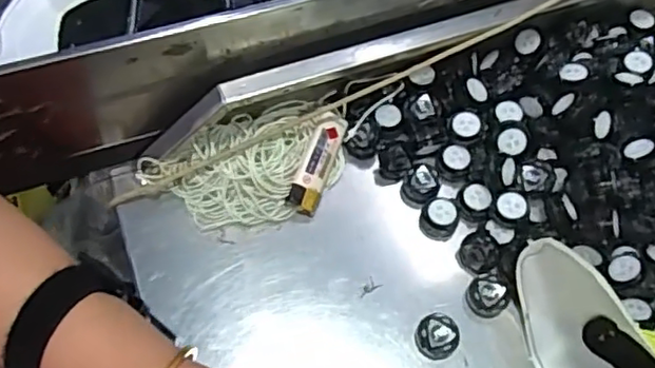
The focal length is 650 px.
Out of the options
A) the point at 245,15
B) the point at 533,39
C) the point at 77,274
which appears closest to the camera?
the point at 77,274

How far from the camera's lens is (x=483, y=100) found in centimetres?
49.4

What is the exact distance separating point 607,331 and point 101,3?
0.425 metres

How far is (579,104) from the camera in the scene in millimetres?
467

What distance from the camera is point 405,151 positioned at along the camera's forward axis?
48.7 cm

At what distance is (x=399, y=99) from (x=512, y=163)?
0.098 metres

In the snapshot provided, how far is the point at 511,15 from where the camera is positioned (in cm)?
47.7

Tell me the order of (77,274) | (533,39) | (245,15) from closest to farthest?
(77,274)
(245,15)
(533,39)

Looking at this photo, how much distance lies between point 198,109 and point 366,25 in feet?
0.440

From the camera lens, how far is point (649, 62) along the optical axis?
51.1cm

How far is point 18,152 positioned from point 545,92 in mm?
383

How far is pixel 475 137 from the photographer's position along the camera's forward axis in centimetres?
48.2

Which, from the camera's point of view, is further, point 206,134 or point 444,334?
point 206,134

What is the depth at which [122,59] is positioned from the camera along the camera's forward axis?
0.415 meters

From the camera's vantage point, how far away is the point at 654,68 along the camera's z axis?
52.1 cm

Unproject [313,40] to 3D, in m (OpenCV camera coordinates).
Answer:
(-0.010, -0.102, 0.460)

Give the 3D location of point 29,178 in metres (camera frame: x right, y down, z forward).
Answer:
(-0.223, -0.004, 0.481)

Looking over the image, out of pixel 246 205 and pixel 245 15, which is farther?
pixel 246 205

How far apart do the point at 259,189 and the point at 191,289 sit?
0.283 feet

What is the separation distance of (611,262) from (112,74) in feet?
1.163

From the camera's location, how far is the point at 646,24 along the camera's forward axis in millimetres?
549

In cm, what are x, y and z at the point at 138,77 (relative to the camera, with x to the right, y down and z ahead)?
(-12.7, -7.1, 43.3)

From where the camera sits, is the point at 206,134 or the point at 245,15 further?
the point at 206,134
